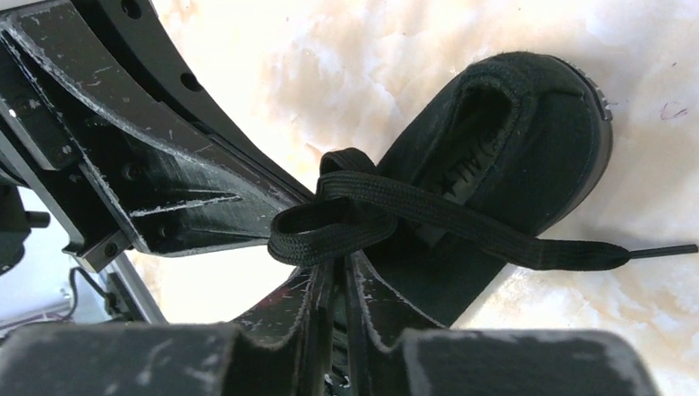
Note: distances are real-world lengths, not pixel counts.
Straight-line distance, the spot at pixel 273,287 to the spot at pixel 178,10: 9.8 in.
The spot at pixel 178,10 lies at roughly 13.0 in from the camera.
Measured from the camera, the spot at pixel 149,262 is 18.3 in away.
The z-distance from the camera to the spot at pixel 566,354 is 1.3 in.
